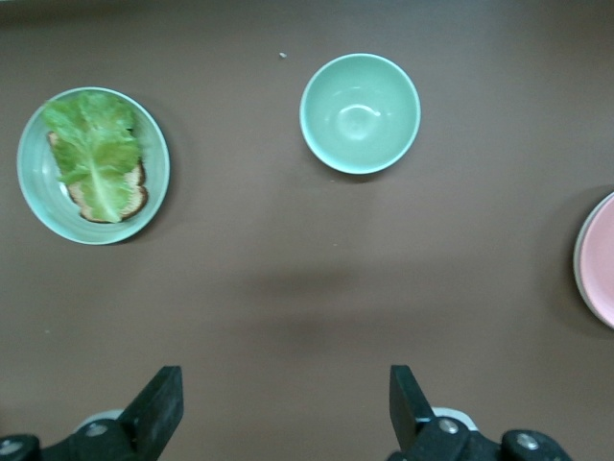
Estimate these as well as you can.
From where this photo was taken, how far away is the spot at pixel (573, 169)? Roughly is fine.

18 in

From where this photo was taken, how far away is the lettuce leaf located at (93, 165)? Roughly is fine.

18 in

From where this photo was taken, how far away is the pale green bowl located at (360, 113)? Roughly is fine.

18 in

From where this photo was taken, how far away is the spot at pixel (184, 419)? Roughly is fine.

20 in

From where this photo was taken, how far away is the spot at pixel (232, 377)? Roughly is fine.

20 in

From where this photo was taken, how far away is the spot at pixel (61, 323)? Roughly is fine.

20 in

